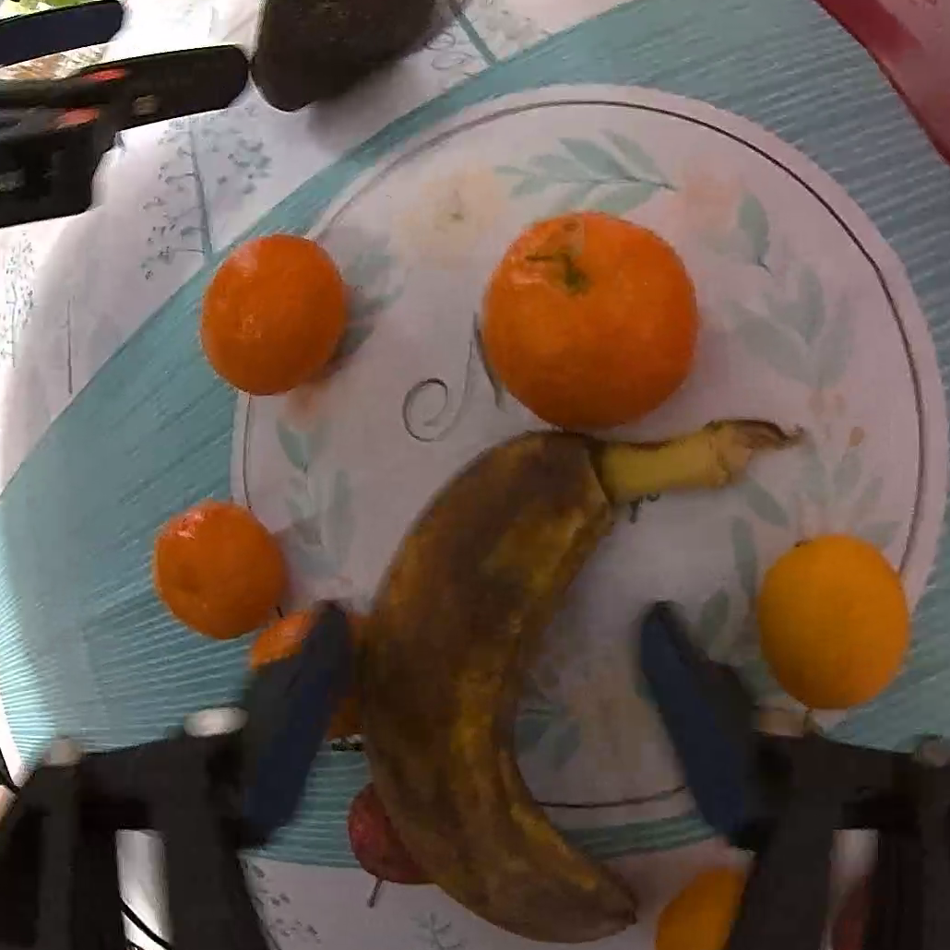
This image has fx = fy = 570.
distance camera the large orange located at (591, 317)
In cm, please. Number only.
10

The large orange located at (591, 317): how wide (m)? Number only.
0.04

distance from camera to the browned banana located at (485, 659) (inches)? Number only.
4

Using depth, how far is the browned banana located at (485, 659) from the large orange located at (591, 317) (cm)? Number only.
7

